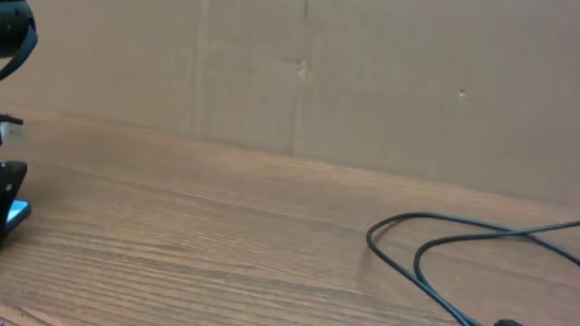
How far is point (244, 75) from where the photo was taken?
646 millimetres

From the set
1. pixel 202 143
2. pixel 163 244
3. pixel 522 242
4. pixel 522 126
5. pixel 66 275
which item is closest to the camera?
pixel 66 275

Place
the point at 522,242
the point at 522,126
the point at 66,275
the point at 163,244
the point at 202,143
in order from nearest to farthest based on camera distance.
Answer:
the point at 66,275, the point at 163,244, the point at 522,242, the point at 522,126, the point at 202,143

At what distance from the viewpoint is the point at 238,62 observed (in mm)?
642

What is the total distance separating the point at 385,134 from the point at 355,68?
0.091 m

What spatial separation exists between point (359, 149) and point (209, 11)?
26.5 centimetres

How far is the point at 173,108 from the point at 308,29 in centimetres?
22.7

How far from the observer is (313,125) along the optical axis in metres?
0.645

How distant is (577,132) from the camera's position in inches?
22.31

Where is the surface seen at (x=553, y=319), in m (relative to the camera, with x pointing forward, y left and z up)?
(0.404, -0.209, -0.125)

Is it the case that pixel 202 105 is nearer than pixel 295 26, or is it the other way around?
pixel 295 26

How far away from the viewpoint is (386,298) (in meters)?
0.406

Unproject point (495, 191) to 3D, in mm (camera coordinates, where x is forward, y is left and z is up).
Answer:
(614, -249, -35)

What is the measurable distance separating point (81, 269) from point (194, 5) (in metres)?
0.380

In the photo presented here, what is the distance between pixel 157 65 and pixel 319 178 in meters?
0.280

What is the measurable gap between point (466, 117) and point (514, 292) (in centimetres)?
23.1

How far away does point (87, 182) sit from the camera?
1.772ft

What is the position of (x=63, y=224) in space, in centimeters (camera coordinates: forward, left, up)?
(45.8, 22.1, -6.0)

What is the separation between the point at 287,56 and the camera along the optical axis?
0.622 metres

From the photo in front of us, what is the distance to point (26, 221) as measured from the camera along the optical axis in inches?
17.90

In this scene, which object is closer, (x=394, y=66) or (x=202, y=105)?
(x=394, y=66)

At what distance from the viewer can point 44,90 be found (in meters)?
0.741

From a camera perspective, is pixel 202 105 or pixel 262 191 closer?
pixel 262 191
